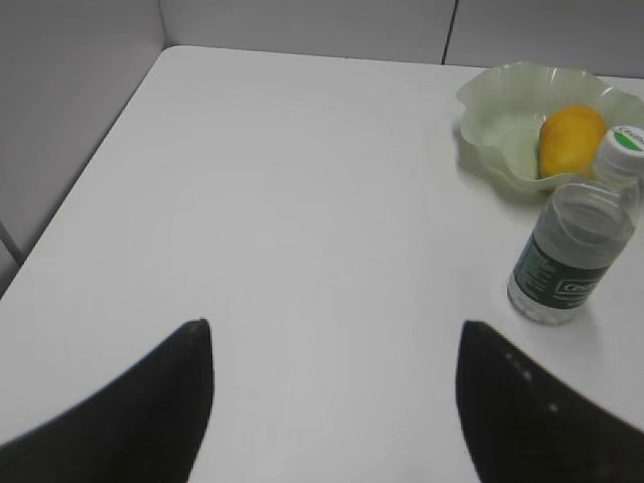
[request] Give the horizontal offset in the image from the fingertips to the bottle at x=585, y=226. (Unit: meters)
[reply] right 0.172 m
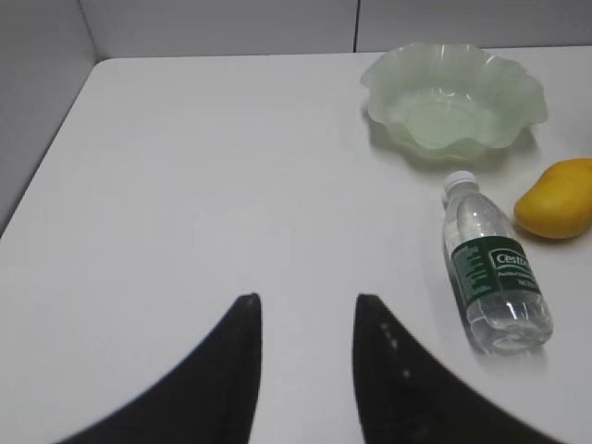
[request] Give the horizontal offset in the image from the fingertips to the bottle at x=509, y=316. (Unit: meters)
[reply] right 0.153 m
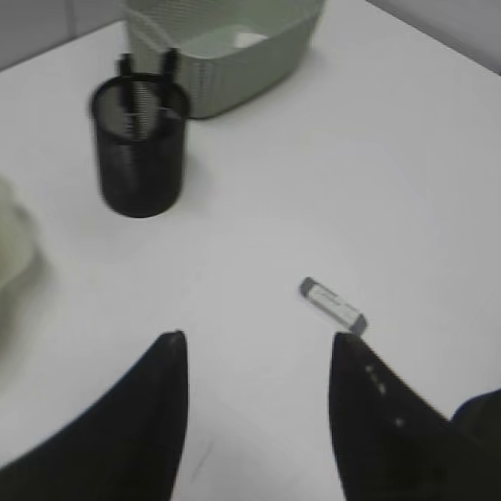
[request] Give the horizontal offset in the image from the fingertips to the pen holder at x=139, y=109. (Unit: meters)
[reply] left 0.099 m
